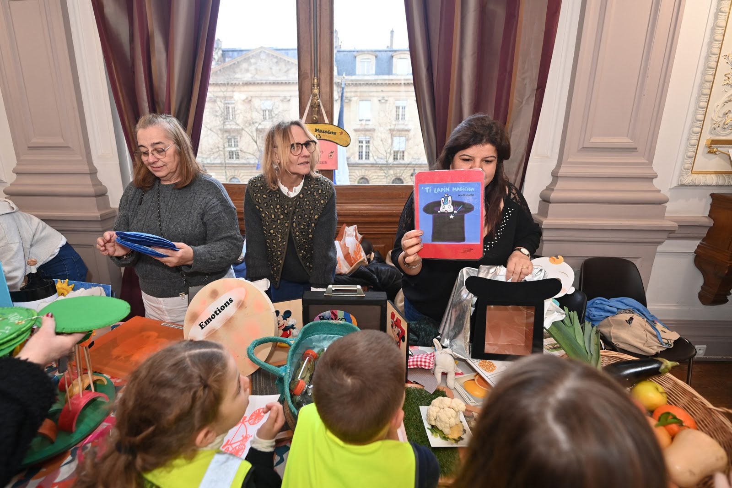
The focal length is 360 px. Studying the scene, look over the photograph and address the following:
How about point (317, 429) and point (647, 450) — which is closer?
point (647, 450)

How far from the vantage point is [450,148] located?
1.58 meters

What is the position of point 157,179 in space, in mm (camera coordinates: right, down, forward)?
(-1050, -326, 1834)

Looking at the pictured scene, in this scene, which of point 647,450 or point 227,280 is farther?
point 227,280

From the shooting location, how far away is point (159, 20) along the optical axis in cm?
254

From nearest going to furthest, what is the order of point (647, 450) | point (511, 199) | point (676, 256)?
point (647, 450)
point (511, 199)
point (676, 256)

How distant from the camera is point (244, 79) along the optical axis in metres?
3.02

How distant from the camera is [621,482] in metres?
0.46

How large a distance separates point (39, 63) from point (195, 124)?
113cm

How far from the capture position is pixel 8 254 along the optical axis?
216cm

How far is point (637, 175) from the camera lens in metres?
2.51

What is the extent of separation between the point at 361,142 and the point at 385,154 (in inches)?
9.3

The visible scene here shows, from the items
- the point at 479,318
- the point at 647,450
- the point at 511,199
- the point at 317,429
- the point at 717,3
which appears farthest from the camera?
the point at 717,3

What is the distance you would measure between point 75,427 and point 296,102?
2.68 meters

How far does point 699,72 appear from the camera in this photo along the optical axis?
2492mm

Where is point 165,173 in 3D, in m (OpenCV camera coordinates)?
(-0.95, -0.34, 1.73)

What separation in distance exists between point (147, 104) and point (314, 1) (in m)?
1.47

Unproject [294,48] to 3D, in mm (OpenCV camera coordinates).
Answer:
(-573, -1566, 2914)

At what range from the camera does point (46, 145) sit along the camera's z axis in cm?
275

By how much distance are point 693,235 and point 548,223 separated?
1176 millimetres

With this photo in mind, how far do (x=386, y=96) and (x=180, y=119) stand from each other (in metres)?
1.62

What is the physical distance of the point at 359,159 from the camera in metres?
3.16
